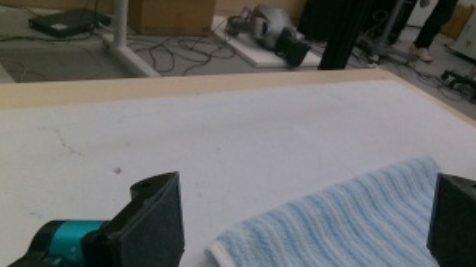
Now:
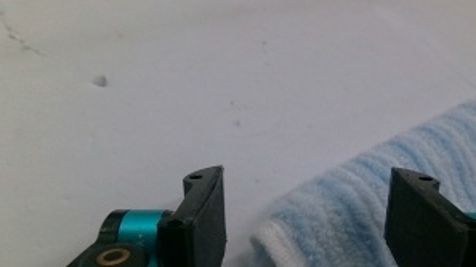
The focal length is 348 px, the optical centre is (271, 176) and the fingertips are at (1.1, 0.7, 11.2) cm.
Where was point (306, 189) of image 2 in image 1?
[237, 226]
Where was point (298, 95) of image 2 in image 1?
[238, 179]
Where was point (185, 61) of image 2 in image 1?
[168, 159]
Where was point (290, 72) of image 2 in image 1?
[234, 166]
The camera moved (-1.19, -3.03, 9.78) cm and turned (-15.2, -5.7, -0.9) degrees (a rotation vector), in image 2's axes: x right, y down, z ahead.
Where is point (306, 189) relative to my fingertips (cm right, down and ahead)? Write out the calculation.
In image 1: (237, 226)
Lens distortion: small
Without the rotation = (237, 226) rotated by (15.2, 5.7, 0.9) degrees = (272, 133)
Shift in y = 133 - 189 = -56 px
Pixels from centre = 133 - 176 = -43 px
Depth = (focal length * move down - pixels from centre * move ahead) / shift = (348 * (-3.03) - (-43) * 9.78) / (-56) = (-1054.44 - (-420.54)) / (-56) = -633.9 / (-56) = 11.3 cm
Right of the camera = (x - centre x) * depth / focal length = (306 - 271) * 11.3 / 348 = 1.1 cm
Down from the camera = (y - centre y) * depth / focal length = (189 - 176) * 11.3 / 348 = 0.4 cm
From the fingertips = (right, down, depth) - fingertips = (1.1, 0.4, 11.3) - (1.1, 0.7, 11.2) = (0.0, -0.3, 0.1) cm
Between the fingers? yes
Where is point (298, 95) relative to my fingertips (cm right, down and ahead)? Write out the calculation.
In image 1: (238, 179)
Lens distortion: small
Without the rotation = (238, 179) rotated by (15.2, 5.7, 0.9) degrees = (273, 85)
Shift in x = 273 - 298 = -25 px
Pixels from centre = 273 - 271 = 2 px
Depth = (focal length * move right - pixels from centre * move ahead) / shift = (348 * (-1.19) - 2 * 9.78) / (-25) = (-414.12 - 19.56) / (-25) = -433.68 / (-25) = 17.3 cm
Right of the camera = (x - centre x) * depth / focal length = (298 - 271) * 17.3 / 348 = 1.3 cm
Down from the camera = (y - centre y) * depth / focal length = (95 - 176) * 17.3 / 348 = -4.0 cm
From the fingertips = (right, down, depth) - fingertips = (1.3, -4.0, 17.3) - (1.1, 0.7, 11.2) = (0.2, -4.7, 6.1) cm
Between the fingers? no
